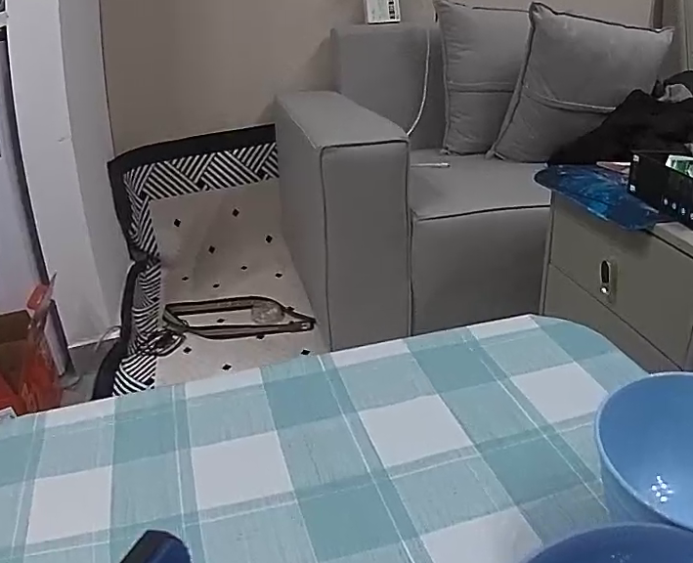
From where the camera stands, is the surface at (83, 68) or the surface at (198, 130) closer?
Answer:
the surface at (83, 68)
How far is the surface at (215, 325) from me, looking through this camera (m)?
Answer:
1.60 m
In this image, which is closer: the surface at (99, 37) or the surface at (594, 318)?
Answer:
the surface at (594, 318)
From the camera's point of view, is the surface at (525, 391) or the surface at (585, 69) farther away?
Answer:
the surface at (585, 69)
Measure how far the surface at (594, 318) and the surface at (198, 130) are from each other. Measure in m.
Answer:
1.34 m
